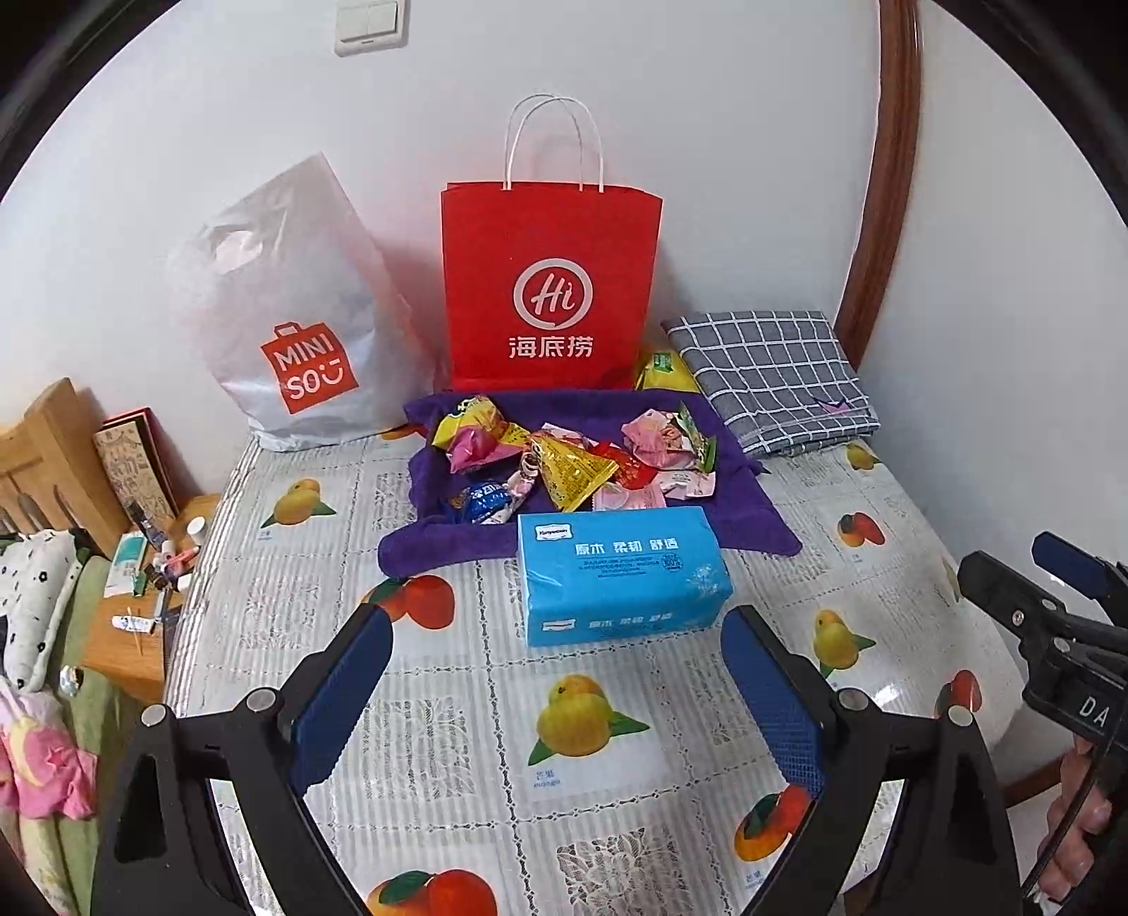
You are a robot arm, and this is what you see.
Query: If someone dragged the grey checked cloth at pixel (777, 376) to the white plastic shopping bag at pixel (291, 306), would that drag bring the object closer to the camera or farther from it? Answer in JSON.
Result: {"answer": "closer"}
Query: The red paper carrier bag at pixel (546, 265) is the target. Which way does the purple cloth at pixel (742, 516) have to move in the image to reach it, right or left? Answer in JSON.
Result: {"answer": "left"}
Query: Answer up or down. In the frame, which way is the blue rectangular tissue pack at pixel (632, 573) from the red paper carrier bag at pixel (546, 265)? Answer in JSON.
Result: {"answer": "down"}
